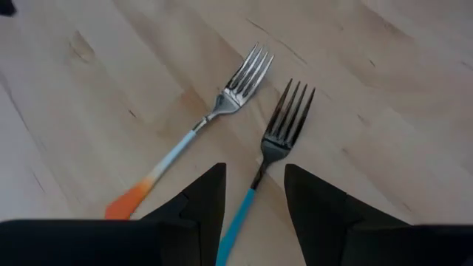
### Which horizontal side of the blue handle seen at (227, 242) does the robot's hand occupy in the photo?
right

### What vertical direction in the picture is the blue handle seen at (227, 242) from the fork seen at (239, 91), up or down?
down

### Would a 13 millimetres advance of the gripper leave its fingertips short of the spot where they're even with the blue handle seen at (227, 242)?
yes

